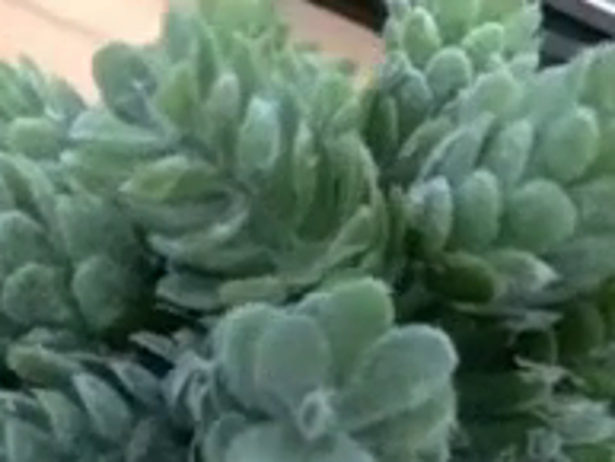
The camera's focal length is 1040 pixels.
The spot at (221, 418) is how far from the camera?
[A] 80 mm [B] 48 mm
[A] 80 mm

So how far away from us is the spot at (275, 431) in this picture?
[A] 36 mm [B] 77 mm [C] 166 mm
[B] 77 mm

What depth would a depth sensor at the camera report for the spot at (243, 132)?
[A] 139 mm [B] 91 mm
[B] 91 mm

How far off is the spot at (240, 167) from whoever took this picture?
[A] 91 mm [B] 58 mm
[A] 91 mm

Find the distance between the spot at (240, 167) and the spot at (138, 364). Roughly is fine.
20 mm

